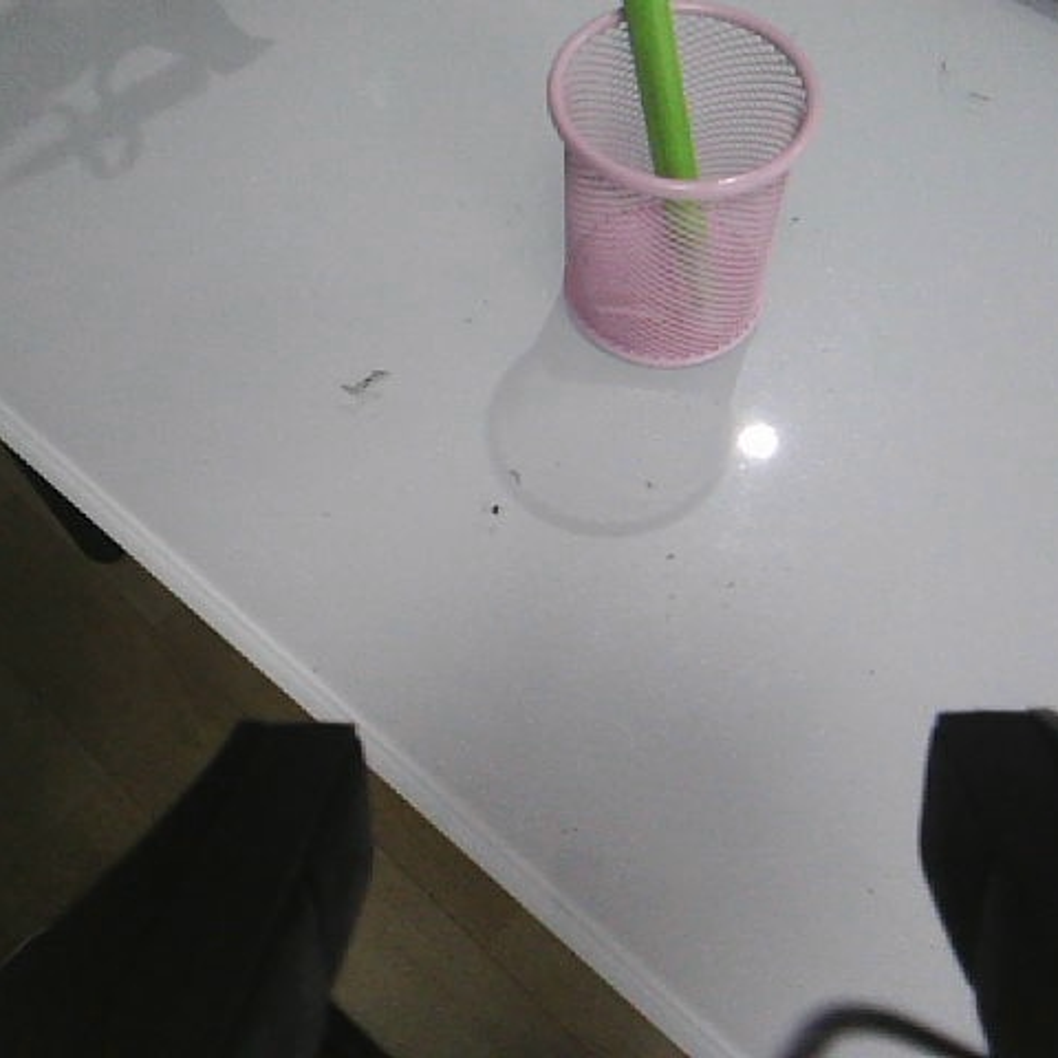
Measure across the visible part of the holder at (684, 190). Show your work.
Actual size ~ 7.2 cm
Opposite edges: (565, 184), (785, 184)
Size in pixels = 785 - 565 = 220 px
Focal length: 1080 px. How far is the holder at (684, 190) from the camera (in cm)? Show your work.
Depth = focal length * actual size / size in pixels = 1080 * 7.2 / 220 = 35.3 cm
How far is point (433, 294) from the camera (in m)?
0.437
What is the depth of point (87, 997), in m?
0.072
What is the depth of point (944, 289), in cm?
44.6
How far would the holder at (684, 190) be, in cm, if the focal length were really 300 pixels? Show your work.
Depth = focal length * actual size / size in pixels = 300 * 7.2 / 220 = 9.8 cm
